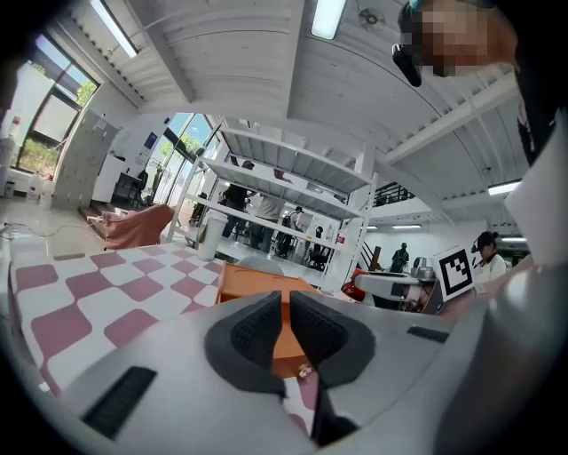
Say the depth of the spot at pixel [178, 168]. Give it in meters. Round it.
4.3
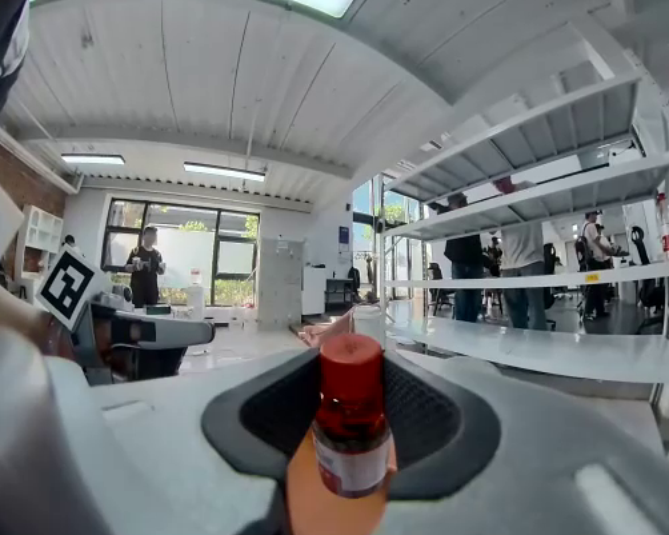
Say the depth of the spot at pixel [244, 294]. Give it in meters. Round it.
4.4
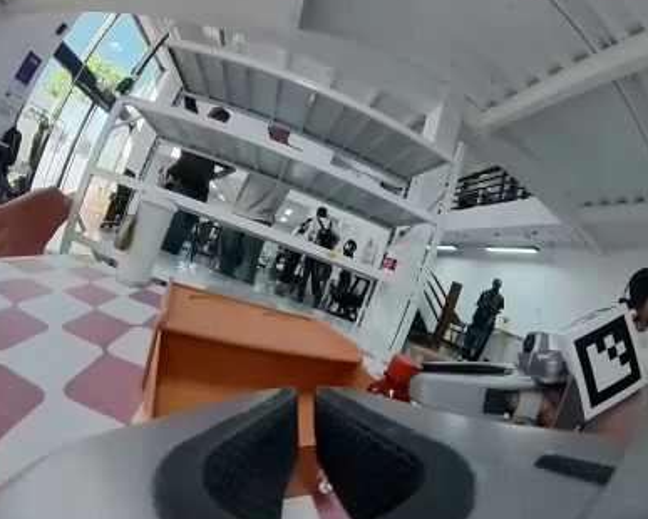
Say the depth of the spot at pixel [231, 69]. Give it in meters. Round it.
1.2
